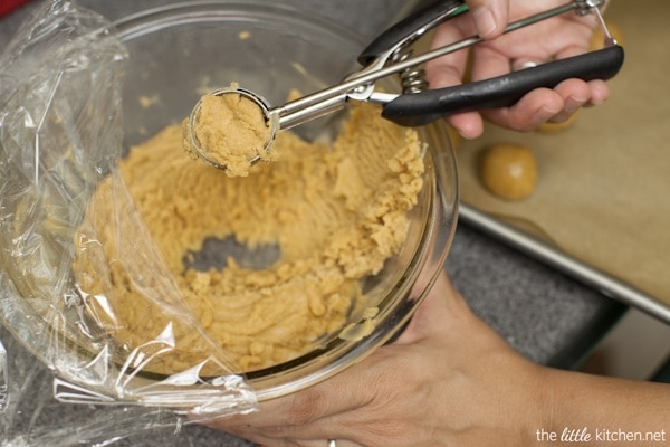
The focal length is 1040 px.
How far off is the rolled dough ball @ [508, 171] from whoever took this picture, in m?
Looks like 0.506 meters.
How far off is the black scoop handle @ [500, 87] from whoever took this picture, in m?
Looks like 0.418 meters.
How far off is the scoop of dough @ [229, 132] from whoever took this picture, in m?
Looks like 0.409 meters.
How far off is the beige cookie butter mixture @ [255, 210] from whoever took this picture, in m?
Looks like 0.494 meters.
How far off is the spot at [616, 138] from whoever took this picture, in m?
Looks like 0.537 meters.
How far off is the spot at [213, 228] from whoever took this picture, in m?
Looks like 0.494 meters.
